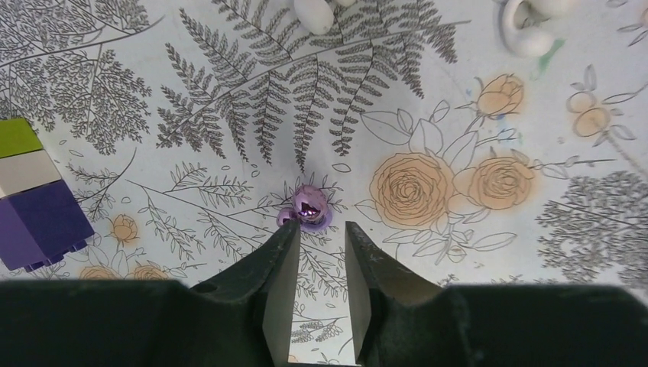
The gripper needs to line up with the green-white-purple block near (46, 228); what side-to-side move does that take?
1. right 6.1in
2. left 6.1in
2
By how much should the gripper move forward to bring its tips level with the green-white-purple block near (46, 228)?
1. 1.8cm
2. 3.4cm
1
